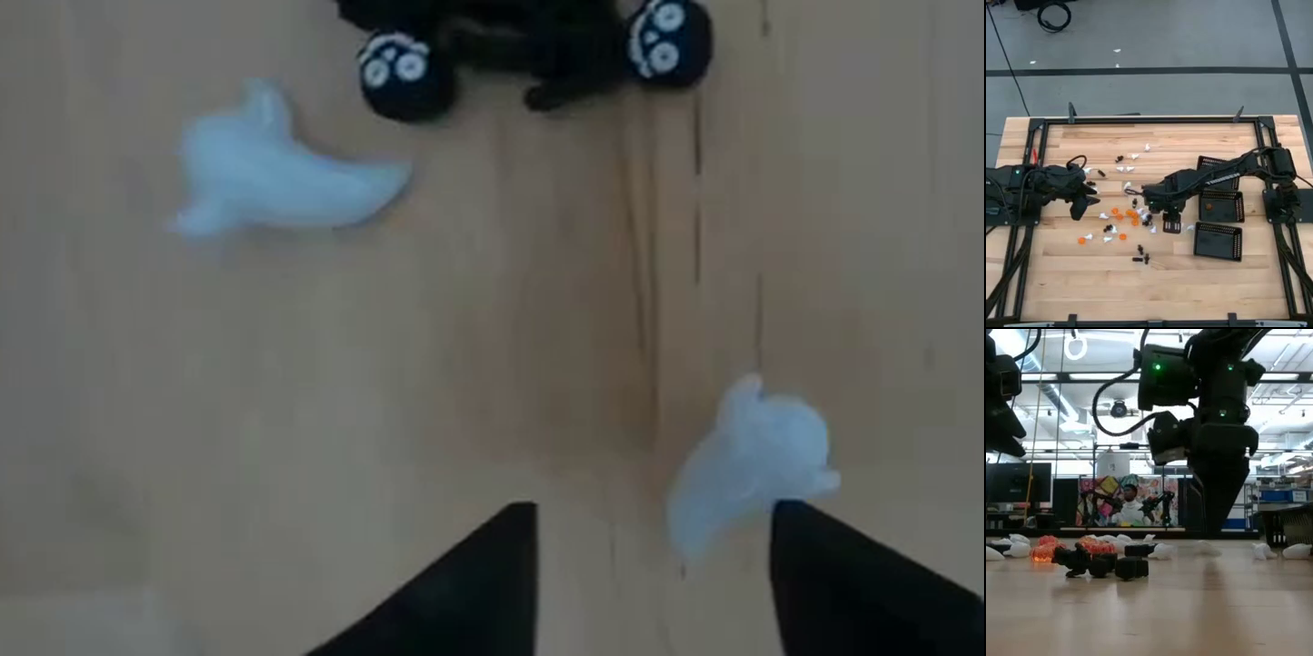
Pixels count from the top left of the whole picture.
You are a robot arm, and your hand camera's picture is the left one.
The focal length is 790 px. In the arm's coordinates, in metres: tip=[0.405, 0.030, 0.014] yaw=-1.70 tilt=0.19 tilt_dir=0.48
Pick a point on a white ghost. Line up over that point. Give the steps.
White ghost: pixel (745, 465)
Going straight down, the gripper lands at: (652, 494)
Gap right in the image ≈ 0.014 m
Gap up in the image ≈ 0.006 m
Image right, in the arm's axes = (cos(yaw), sin(yaw)) = (cos(-1.70), sin(-1.70)) = (-0.129, -0.992)
Image up, in the arm's axes = (-sin(yaw), cos(yaw)) = (0.992, -0.129)
Move = gap right × image right + gap up × image up = 0.014 × (-0.129, -0.992) + 0.006 × (0.992, -0.129) = (0.004, -0.015) m
Target = tip + move = (0.405, 0.030) + (0.004, -0.015) = (0.409, 0.015) m
Length of the move = √(0.004² + (-0.015)²) = 0.016 m
Lined up to begin with (within 0.02 m)? 0.016 < 0.02, so yes
